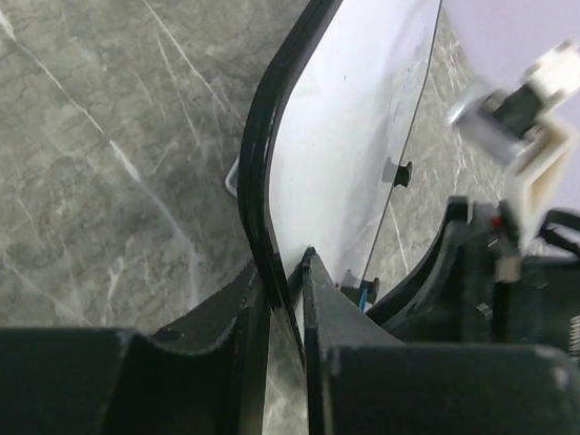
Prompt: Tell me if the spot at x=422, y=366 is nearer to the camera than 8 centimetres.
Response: yes

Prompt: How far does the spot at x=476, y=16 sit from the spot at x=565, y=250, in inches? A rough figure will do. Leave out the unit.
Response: 27

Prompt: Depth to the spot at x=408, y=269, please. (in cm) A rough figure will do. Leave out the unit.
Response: 46

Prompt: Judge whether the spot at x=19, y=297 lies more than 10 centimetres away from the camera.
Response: yes

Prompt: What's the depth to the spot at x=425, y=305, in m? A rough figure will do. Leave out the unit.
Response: 0.17

